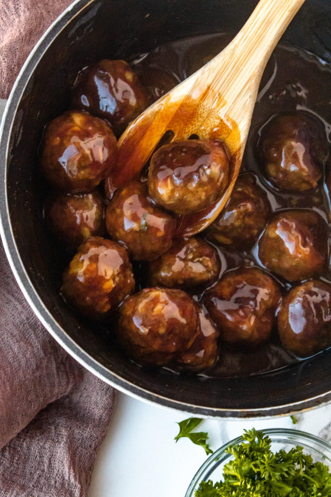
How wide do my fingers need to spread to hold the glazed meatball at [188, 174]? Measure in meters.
0.039
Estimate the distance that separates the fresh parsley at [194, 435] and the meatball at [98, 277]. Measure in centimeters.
11.5
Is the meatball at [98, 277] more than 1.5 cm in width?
yes
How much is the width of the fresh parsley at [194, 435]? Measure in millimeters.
18
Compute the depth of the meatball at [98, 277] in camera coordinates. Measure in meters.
0.358
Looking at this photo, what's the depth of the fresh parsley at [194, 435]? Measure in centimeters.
42.0
